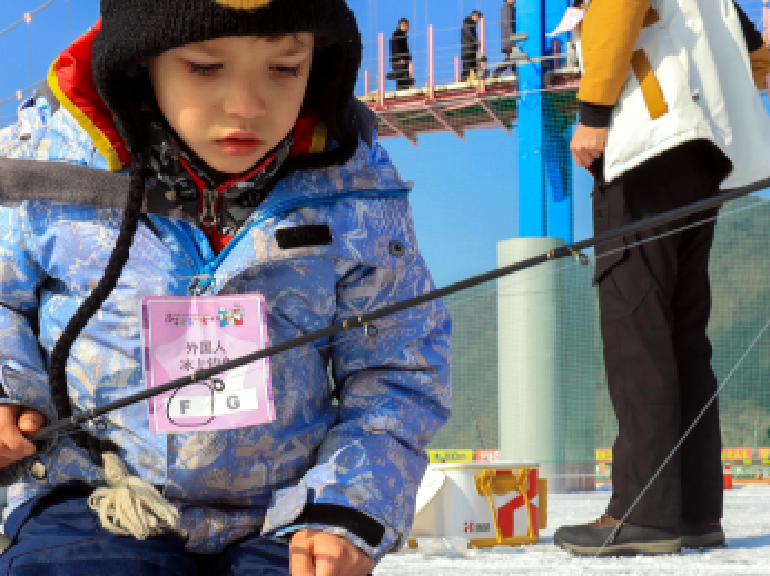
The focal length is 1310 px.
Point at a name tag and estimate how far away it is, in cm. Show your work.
Location: (205, 350)
Opposite edges: (190, 299), (223, 430)
Apparent size = √((223 − 190)² + (430 − 299)²) = 135 px
Actual size ≈ 11.8 cm
Distance = focal length × actual size / apparent size = 1310 × 11.8 / 135 = 114.5 cm
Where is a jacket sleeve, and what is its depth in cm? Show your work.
Location: (374, 414)
Opposite edges: (348, 539), (406, 205)
Apparent size = √((406 − 348)² + (539 − 205)²) = 339 px
Actual size ≈ 31.1 cm
Distance = focal length × actual size / apparent size = 1310 × 31.1 / 339 = 120.2 cm
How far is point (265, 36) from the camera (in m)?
1.068
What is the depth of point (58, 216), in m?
1.152
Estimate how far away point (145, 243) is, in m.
1.144
